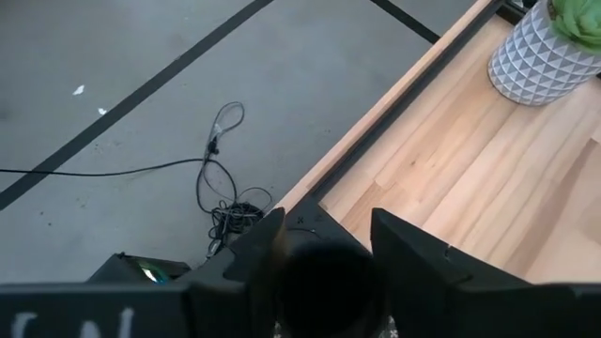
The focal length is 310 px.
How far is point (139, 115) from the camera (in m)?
1.404
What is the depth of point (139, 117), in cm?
140.1
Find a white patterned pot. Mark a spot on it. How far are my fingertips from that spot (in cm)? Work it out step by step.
Where the fingertips would meet: pixel (331, 224), depth ≈ 11.0 cm
White patterned pot: pixel (539, 66), depth ≈ 42.8 cm
Forward = object depth − fingertip depth = 42.8 − 11.0 = 31.8 cm
Right of the fingertips ≈ 32.7 cm
Down from the fingertips ≈ -17.0 cm
Straight-line distance = √(forward² + right² + down²) = √(31.8² + 32.7² + (-17.0)²) = 48.7 cm
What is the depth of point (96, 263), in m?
1.197
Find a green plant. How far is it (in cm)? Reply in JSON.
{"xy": [585, 20], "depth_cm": 36.7}
